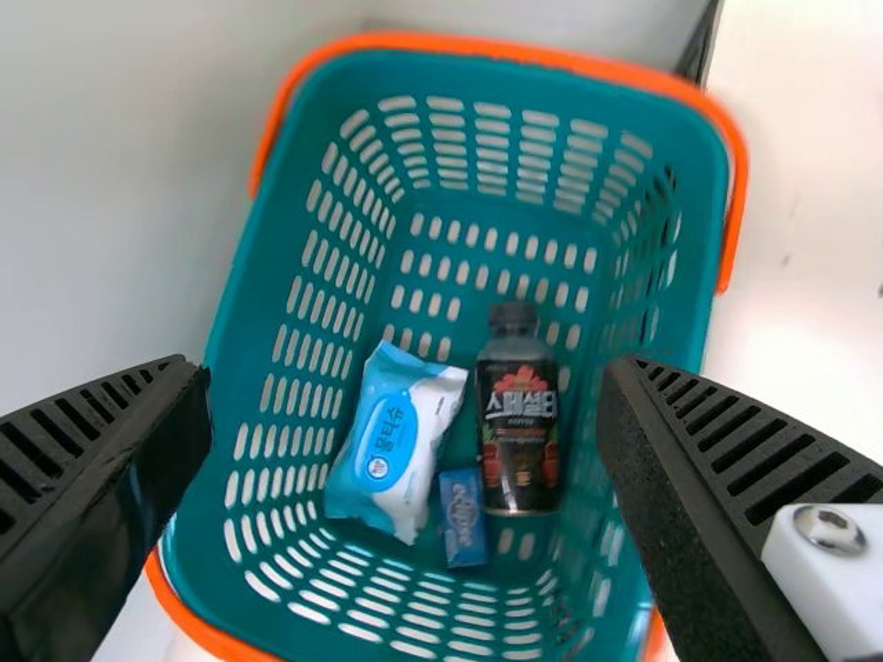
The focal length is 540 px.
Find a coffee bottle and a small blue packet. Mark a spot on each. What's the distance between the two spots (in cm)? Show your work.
Coffee bottle: pixel (519, 442), depth ~ 40.2 cm
Small blue packet: pixel (464, 520), depth ~ 44.0 cm
Offset across the image ~ 8.3 cm
Depth offset = 44.0 - 40.2 = 3.8 cm
Distance = sqrt(offset across the image**2 + depth offset**2) = sqrt(8.3**2 + 3.8**2) = 9.1 cm
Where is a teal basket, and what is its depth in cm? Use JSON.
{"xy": [469, 83], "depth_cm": 35.5}
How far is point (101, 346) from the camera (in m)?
0.34
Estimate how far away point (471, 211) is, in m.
0.51
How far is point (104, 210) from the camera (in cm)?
31.8
